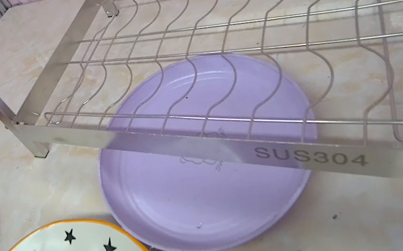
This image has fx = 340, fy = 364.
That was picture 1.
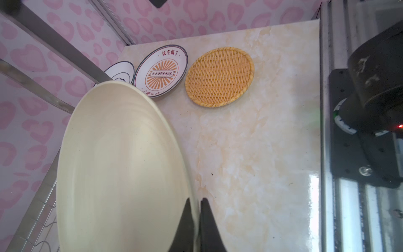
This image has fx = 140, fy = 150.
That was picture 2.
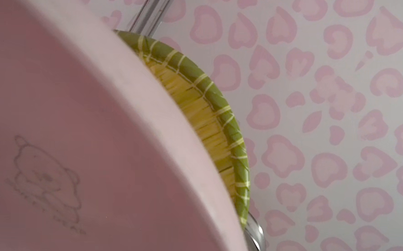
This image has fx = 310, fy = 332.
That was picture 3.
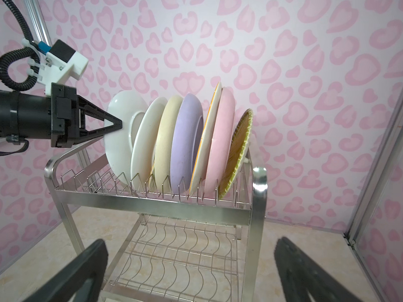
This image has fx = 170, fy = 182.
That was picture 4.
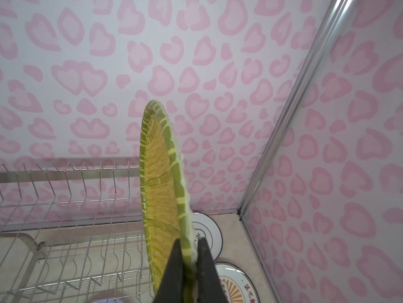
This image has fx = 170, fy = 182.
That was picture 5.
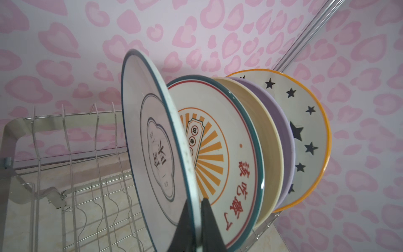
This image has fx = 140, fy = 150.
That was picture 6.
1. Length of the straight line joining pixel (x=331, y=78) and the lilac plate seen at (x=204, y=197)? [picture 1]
15.5 cm
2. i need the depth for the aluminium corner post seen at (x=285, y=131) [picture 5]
59.3 cm
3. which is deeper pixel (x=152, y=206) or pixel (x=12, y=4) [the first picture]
pixel (x=12, y=4)
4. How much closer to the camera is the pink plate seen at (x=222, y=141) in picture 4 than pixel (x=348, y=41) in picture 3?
26.7 cm
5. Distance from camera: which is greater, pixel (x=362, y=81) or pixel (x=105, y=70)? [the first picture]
pixel (x=105, y=70)
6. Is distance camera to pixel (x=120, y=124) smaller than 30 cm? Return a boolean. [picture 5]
false
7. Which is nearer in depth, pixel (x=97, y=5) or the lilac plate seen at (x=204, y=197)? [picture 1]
the lilac plate seen at (x=204, y=197)
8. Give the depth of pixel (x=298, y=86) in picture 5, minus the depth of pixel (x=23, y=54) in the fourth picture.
31.2 cm
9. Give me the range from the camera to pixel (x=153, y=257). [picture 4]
56.3 cm
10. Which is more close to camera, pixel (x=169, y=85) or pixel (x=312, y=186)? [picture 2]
pixel (x=312, y=186)
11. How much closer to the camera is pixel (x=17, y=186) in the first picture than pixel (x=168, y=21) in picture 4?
17.3 cm
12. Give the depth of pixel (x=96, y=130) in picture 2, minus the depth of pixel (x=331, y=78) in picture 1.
-18.3 cm
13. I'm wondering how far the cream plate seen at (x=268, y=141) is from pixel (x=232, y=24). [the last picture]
39.8 cm
